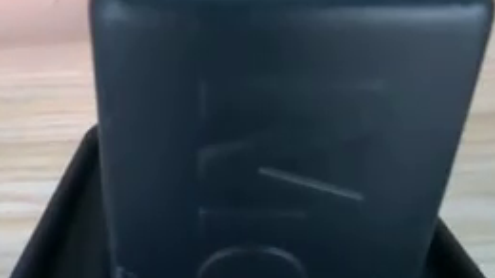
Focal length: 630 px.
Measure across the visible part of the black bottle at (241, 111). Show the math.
True size: about 3.5 cm
Endpoints: (99, 111), (467, 111)
Apparent size = 467 - 99 = 368 px
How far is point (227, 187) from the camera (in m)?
0.06
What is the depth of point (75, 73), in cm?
29.3
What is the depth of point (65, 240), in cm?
9.3
